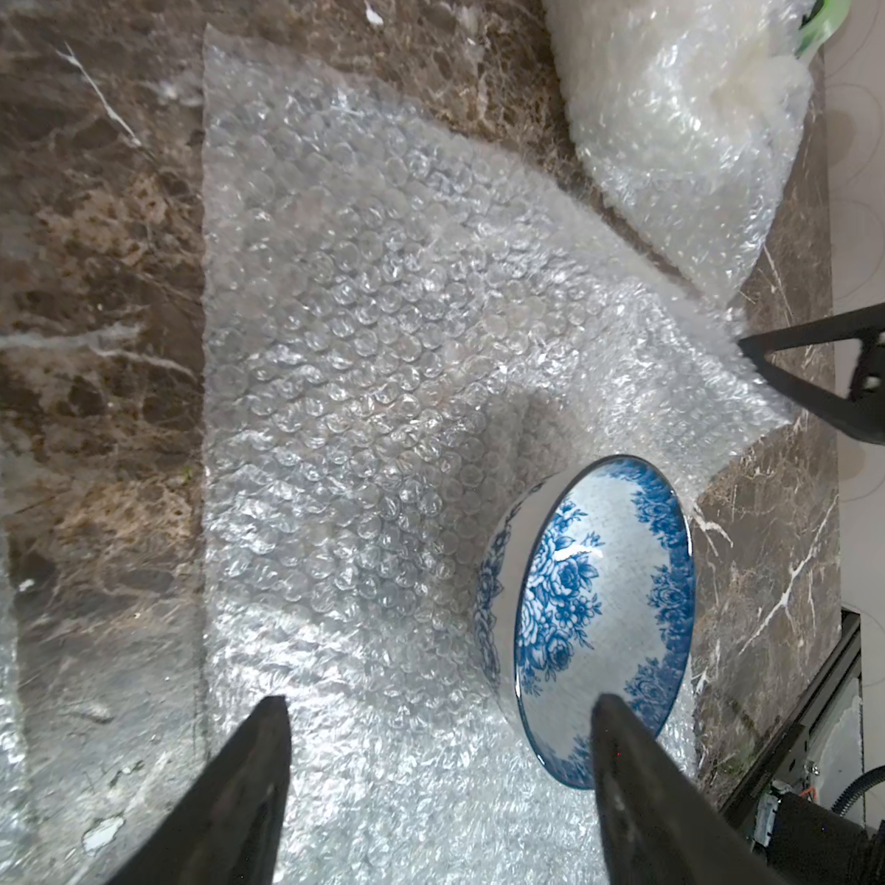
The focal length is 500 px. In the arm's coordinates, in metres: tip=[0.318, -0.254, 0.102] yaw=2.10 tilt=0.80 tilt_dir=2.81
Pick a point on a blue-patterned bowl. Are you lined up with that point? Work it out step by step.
Blue-patterned bowl: pixel (585, 603)
Going straight down, the gripper lands at: (273, 608)
Offset right in the picture: about 0.133 m
Offset up in the picture: about -0.015 m
Picture right, in the arm's axes = (cos(yaw), sin(yaw)) = (cos(2.10), sin(2.10)) = (-0.505, 0.863)
Picture up, in the arm's axes = (-sin(yaw), cos(yaw)) = (-0.863, -0.505)
Move = offset right * picture right + offset up * picture up = 0.133 * (-0.505, 0.863) + (-0.015) * (-0.863, -0.505) = (-0.054, 0.122) m
Goal = tip + move = (0.318, -0.254) + (-0.054, 0.122) = (0.264, -0.132) m
Distance to move = sqrt((-0.054)^2 + 0.122^2) = 0.133 m
Lined up (within 0.02 m)? 0.133 >= 0.02, so no
